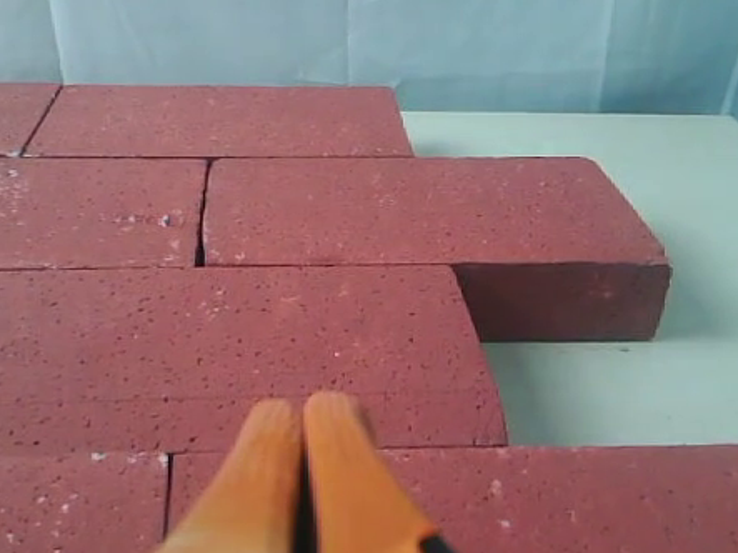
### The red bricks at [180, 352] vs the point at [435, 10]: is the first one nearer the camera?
yes

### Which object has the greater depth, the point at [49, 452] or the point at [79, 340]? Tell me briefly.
The point at [79, 340] is the farther one.

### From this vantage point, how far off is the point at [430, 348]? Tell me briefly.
351 mm.

